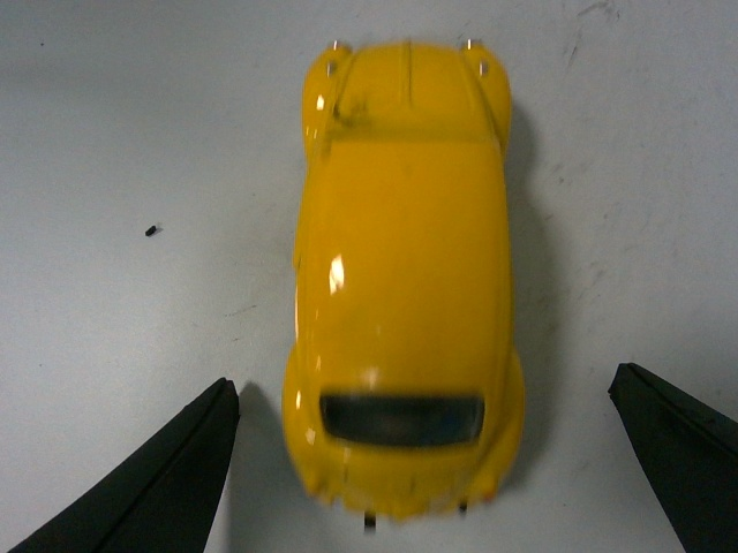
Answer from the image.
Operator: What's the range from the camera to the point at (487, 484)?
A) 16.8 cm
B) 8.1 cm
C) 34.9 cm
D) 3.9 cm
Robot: B
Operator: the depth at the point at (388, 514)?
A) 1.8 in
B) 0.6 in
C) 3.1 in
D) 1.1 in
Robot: C
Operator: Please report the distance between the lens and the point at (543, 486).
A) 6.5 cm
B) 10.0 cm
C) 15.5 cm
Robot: B
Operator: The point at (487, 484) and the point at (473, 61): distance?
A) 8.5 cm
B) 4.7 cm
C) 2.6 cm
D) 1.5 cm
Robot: A
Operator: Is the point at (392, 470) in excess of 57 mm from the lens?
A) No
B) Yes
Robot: B
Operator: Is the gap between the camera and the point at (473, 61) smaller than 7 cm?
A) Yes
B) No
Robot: B
